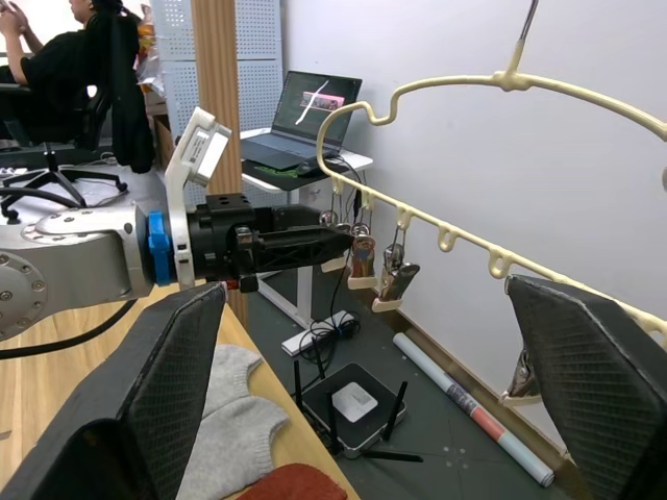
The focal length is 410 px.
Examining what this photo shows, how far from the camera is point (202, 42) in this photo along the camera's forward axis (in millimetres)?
464

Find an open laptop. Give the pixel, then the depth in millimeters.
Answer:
(302, 116), 1379 millimeters

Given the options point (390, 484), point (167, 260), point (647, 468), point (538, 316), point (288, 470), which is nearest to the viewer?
point (647, 468)

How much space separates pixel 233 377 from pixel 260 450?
96mm

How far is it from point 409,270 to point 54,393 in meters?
0.418

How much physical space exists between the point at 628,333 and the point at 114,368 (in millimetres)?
86

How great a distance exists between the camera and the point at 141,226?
0.794 feet

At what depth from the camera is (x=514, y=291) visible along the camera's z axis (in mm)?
106

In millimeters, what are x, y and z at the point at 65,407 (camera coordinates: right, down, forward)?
(-40, 24, 59)

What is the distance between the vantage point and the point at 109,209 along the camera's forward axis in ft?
0.790

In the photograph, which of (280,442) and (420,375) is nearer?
(280,442)

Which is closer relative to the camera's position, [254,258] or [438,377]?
[254,258]

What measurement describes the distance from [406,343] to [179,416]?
53.14 inches

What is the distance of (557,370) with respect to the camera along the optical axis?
0.275 feet

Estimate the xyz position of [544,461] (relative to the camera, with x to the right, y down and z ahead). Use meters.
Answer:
(0.547, 0.567, 1.058)

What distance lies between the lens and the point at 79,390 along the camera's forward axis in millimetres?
61

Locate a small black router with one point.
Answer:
(354, 401)

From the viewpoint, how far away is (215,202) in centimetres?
26.7

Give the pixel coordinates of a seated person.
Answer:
(74, 61)

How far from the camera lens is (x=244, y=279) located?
25.4 cm
